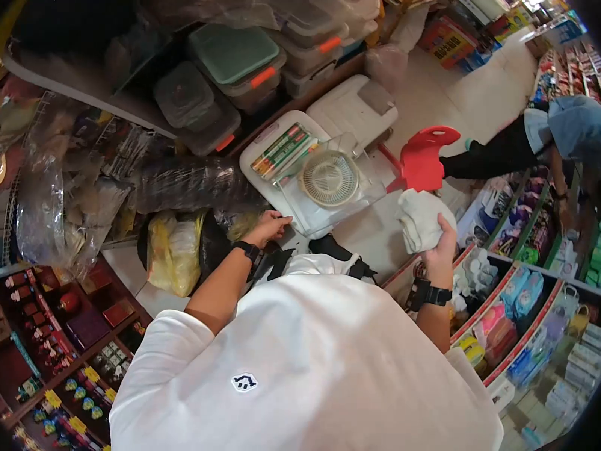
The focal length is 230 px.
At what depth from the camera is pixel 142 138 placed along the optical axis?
1.968 feet

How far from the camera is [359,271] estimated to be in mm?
485

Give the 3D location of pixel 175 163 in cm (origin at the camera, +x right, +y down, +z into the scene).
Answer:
(-46.2, -22.8, 74.0)

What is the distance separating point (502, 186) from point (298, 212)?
1442 millimetres

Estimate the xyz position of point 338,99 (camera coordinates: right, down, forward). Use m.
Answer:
(0.215, -0.681, 1.114)

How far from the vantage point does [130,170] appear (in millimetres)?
661

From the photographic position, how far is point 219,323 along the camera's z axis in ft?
1.203

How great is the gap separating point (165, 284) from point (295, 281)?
2.608ft

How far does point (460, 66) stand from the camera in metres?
1.274

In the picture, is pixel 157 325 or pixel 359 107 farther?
pixel 359 107

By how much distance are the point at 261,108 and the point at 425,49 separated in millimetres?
1569

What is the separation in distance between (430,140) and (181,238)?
4.205 ft

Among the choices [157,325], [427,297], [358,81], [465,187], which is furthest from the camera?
[465,187]

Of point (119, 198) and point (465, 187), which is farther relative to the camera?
point (465, 187)

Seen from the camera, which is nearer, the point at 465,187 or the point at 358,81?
the point at 358,81

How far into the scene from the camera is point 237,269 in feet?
1.557

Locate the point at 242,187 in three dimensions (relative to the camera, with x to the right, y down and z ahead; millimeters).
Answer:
(-234, -152, 909)

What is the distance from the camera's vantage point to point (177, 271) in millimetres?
877

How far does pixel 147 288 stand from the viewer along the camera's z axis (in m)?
1.469

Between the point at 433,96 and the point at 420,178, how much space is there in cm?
118.9

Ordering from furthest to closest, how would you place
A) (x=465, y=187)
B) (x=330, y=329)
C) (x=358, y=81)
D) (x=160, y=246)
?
(x=465, y=187) → (x=358, y=81) → (x=160, y=246) → (x=330, y=329)

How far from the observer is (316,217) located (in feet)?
2.827

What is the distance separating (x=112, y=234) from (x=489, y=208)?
2.284 m
